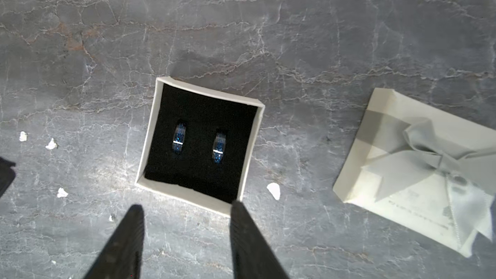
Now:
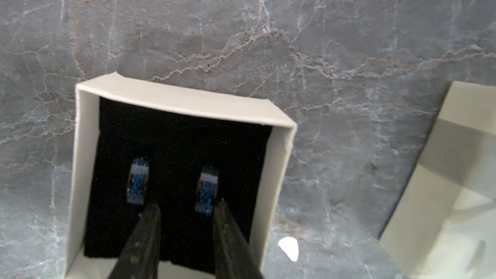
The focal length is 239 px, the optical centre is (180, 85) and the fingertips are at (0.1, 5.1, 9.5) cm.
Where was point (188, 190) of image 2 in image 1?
[207, 145]
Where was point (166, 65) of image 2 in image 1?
[202, 69]
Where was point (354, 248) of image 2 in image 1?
[316, 193]
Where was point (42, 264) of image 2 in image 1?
[114, 191]
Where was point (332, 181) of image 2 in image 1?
[302, 147]
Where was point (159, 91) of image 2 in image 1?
[197, 84]
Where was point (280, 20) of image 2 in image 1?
[270, 46]
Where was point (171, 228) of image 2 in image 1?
[197, 167]
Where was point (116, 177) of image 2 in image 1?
[168, 134]
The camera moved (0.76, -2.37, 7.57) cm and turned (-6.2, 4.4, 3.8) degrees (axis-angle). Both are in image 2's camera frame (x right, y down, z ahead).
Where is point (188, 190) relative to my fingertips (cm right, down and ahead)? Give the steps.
Match in image 1: (207, 145)
Lens distortion: small
Corrected for the turn = (207, 145) rotated by (6.2, -4.4, -3.8) degrees = (191, 117)
Parallax in y = 117 − 190 = -73 px
Pixels from centre = 117 − 85 = 32 px
Depth = (focal length × move down − pixels from centre × move ahead) / parallax = (239 × (-2.37) − 32 × 7.57) / (-73) = (-566.43 − 242.24) / (-73) = -808.67 / (-73) = 11.1 cm
Right of the camera ≈ 0.4 cm
Down from the camera ≈ 4.6 cm
Offset = (right, down, depth) − fingertips = (0.4, 4.6, 11.1) − (0.1, 5.1, 9.5) = (0.3, -0.5, 1.6) cm
Would closing now pinch that exact spot? no
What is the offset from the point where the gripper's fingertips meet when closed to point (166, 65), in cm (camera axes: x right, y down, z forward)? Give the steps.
Match in image 1: (202, 69)
Lens distortion: small
Corrected for the turn = (202, 69) rotated by (6.2, -4.4, -3.8) degrees = (182, 42)
Parallax in y = 42 − 65 = -23 px
Pixels from centre = 42 − 85 = -43 px
Depth = (focal length × move down − pixels from centre × move ahead) / parallax = (239 × (-2.37) − (-43) × 7.57) / (-23) = (-566.43 − (-325.51)) / (-23) = -240.92 / (-23) = 10.5 cm
Right of the camera = (x − centre x) × depth / focal length = (166 − 180) × 10.5 / 239 = -0.6 cm
Down from the camera = (y − centre y) × depth / focal length = (65 − 85) × 10.5 / 239 = -0.9 cm
Offset = (right, down, depth) − fingertips = (-0.6, -0.9, 10.5) − (0.1, 5.1, 9.5) = (-0.7, -6.0, 1.0) cm
Would closing now pinch that exact spot? no
